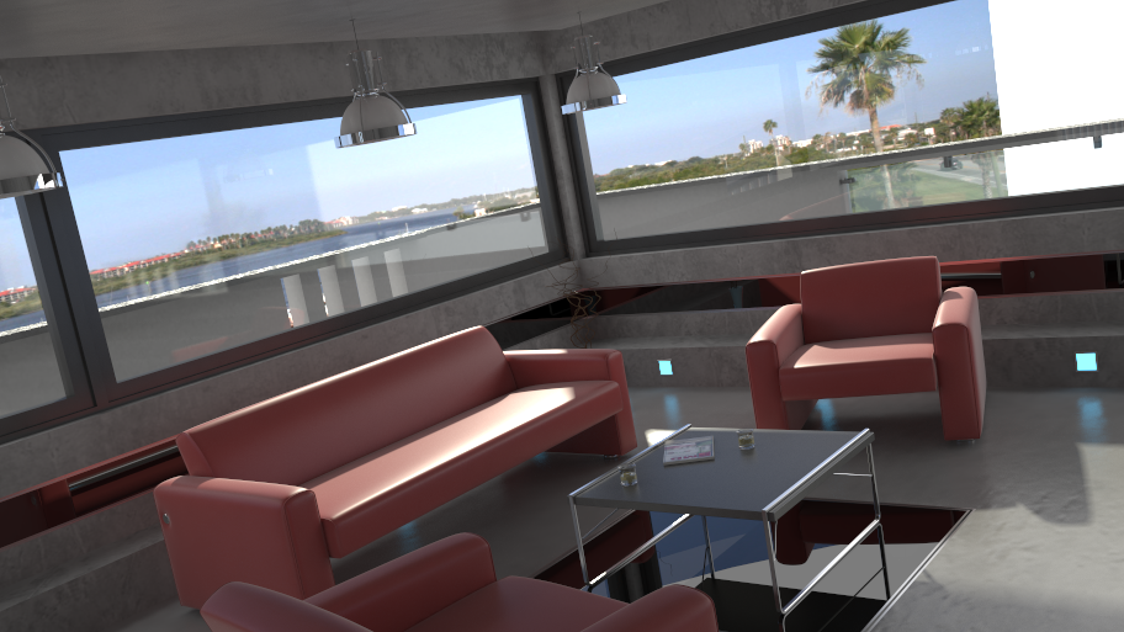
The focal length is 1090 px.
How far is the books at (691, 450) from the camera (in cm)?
507.0
